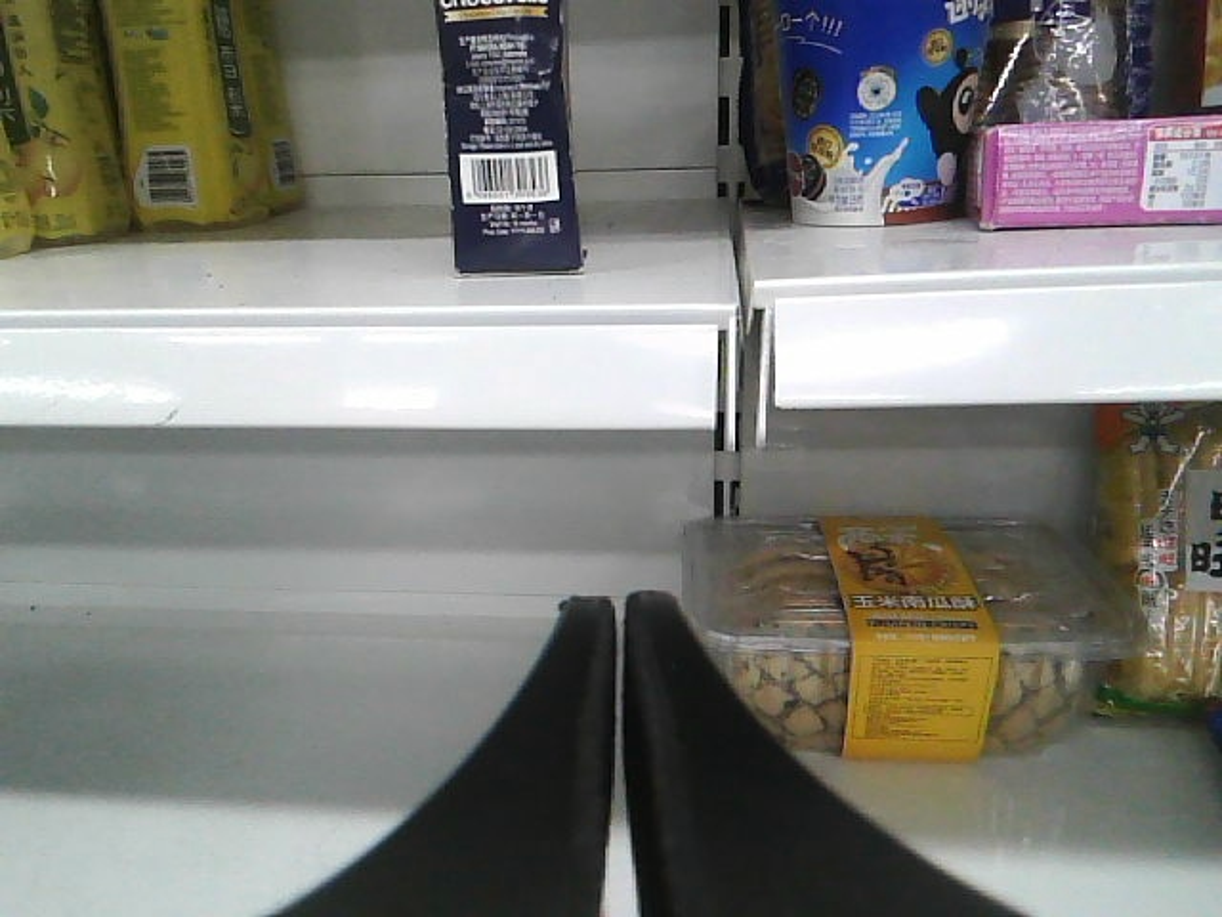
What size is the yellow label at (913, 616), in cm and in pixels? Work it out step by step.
Physical size ≈ 14.9 cm
Edges: (904, 518), (928, 759)
Size in the image = sqrt((928 - 904)^2 + (759 - 518)^2) = 242 px
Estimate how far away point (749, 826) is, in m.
0.069
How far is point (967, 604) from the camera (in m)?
0.497
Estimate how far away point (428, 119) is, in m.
0.581
